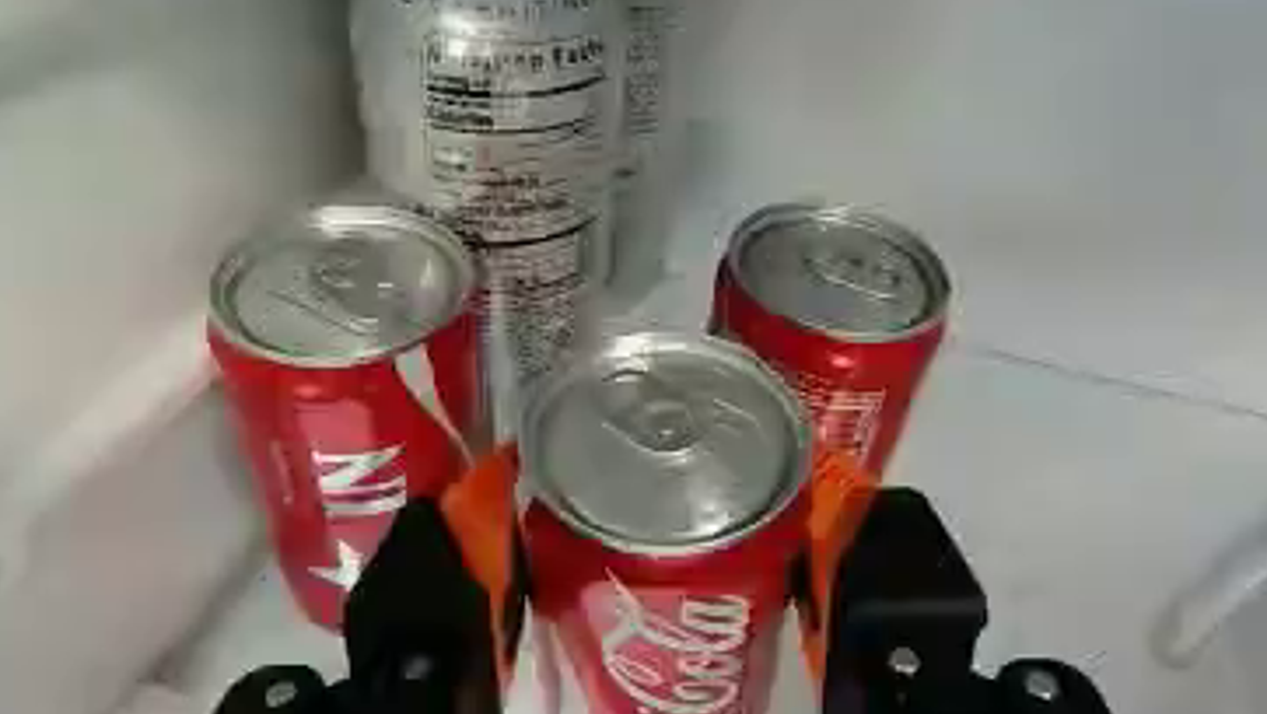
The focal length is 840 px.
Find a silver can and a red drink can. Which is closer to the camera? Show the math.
Silver can: pixel (491, 113), depth ≈ 19.3 cm
Red drink can: pixel (670, 652), depth ≈ 13.8 cm
Depths: 13.8 < 19.3
Closer: red drink can
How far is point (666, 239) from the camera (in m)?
0.362
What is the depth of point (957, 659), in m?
0.125
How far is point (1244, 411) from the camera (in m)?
0.350
